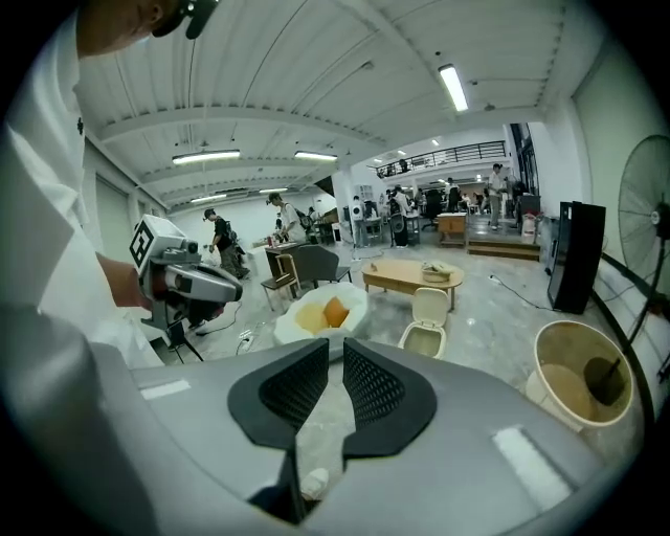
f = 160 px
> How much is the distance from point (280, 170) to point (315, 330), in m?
4.949 meters
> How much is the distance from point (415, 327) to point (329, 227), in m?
5.080 meters
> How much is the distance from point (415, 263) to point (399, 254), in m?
1.888 meters
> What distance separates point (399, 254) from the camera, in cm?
Roughly 335.8 centimeters from the viewpoint.
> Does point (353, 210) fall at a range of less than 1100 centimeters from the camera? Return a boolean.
true
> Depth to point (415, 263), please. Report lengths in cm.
Maybe 157.1 centimeters.
